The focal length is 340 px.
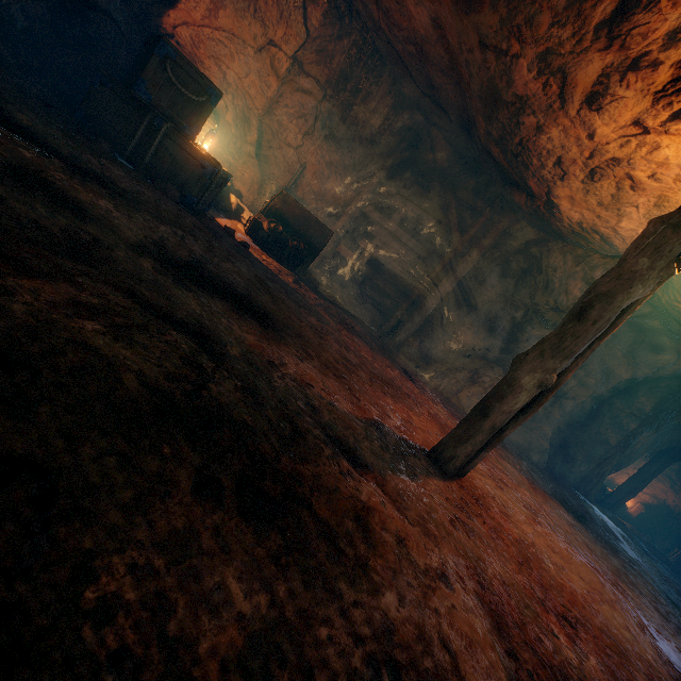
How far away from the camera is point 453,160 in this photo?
9.46 metres

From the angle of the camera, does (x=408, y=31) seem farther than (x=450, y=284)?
No

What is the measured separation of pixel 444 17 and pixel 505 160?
2529 millimetres

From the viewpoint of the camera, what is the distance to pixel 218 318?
2781 millimetres

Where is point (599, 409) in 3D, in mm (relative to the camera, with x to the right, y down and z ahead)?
(8673, 2297, 11398)

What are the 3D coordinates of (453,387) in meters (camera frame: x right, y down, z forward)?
(2.77, 1.16, 8.33)

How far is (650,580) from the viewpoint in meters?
6.15

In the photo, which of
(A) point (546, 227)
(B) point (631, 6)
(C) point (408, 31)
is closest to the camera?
(B) point (631, 6)

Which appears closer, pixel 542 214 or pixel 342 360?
pixel 342 360

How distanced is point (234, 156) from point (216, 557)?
34.0ft

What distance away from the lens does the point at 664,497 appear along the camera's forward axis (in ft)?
53.4

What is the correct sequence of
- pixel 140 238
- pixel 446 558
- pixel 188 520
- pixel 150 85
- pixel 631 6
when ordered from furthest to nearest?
pixel 150 85, pixel 631 6, pixel 140 238, pixel 446 558, pixel 188 520

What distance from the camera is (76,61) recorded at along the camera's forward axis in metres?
6.10

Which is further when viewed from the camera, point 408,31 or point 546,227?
point 546,227

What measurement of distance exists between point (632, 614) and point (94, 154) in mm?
7579

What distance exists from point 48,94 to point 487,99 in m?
6.78

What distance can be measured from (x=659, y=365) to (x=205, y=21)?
14.4 metres

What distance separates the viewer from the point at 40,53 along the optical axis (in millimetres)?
5672

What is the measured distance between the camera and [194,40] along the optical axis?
7770 mm

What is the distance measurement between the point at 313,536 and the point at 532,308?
32.1 ft

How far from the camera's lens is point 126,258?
8.14 ft

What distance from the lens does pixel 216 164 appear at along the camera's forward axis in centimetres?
541

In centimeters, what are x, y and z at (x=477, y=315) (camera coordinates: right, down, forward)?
(402, -74, 1002)
